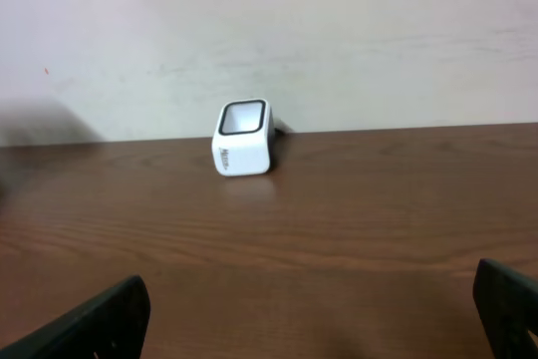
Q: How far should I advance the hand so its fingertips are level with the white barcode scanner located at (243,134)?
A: 0.405m
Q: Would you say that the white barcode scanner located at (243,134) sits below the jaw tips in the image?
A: no
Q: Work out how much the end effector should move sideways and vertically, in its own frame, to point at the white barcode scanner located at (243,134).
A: left: 0.092m, down: 0.073m
